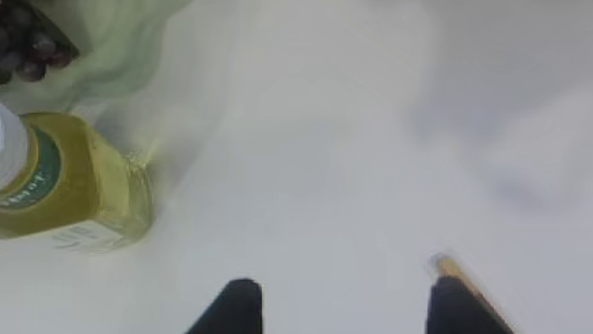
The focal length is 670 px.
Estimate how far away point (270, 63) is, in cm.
48.7
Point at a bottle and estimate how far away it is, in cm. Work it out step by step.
Position in the image: (38, 171)
Edge pixels: (16, 236), (43, 113)
Apparent span = √((43 − 16)² + (236 − 113)²) = 126 px
True span ≈ 6.1 cm
Distance from the camera = focal length × true span ÷ apparent span = 670 × 6.1 ÷ 126 = 32.4 cm
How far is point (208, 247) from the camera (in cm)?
45.6
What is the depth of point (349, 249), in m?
0.46
